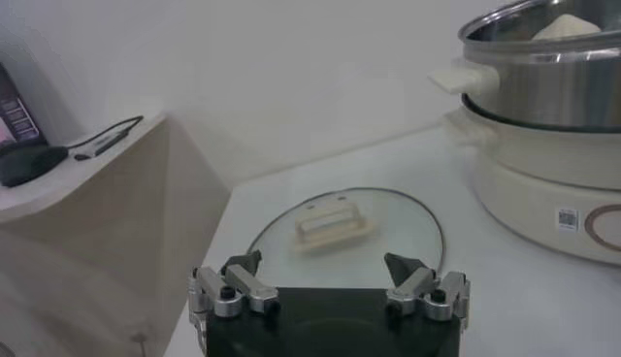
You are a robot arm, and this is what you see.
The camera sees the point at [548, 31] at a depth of 0.368 meters.
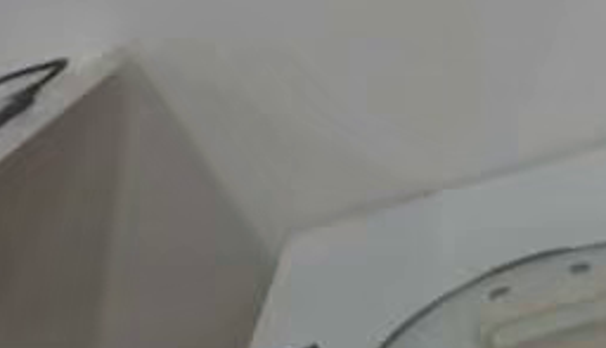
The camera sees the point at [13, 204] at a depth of 0.761 meters.
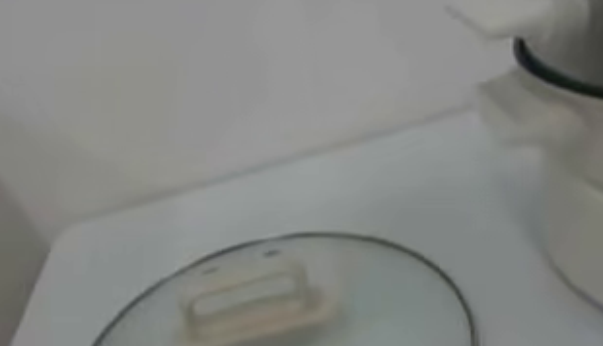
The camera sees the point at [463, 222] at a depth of 0.525 meters.
